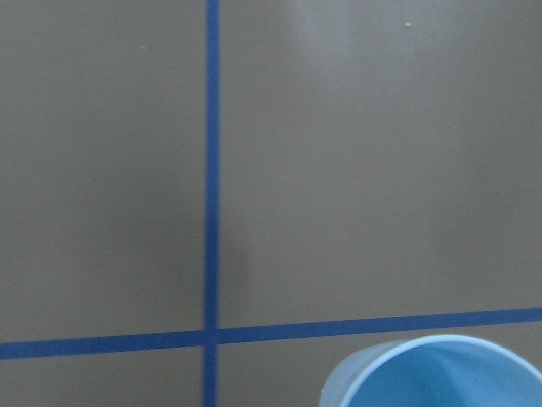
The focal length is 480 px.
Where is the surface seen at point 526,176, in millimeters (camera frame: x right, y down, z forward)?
(198, -21, 361)

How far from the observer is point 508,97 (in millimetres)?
370

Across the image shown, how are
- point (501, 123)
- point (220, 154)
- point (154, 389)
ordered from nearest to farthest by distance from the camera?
point (154, 389) → point (220, 154) → point (501, 123)

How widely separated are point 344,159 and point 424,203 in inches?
2.68

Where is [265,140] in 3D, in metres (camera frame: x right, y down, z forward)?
(-0.004, -0.046, 0.346)

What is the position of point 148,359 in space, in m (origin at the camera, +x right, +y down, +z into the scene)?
(-0.080, 0.101, 0.316)

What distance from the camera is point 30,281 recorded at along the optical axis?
0.317m

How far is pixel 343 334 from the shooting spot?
331mm

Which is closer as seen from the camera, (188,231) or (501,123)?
(188,231)

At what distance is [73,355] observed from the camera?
1.023 feet

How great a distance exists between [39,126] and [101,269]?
0.108 meters

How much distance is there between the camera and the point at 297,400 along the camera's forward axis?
32.1cm

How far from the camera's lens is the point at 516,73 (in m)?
0.374

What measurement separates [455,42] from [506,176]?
0.376ft

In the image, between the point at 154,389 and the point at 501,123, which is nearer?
the point at 154,389

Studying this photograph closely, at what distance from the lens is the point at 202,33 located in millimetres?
354

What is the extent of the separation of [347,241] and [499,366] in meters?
0.156

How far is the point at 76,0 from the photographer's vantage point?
0.349m

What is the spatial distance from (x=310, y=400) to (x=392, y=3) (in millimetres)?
305

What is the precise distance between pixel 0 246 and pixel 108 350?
0.321ft

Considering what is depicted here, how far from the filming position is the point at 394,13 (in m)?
0.372

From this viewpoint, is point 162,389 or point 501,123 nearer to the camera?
point 162,389

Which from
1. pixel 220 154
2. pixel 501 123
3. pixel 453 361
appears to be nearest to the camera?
pixel 453 361
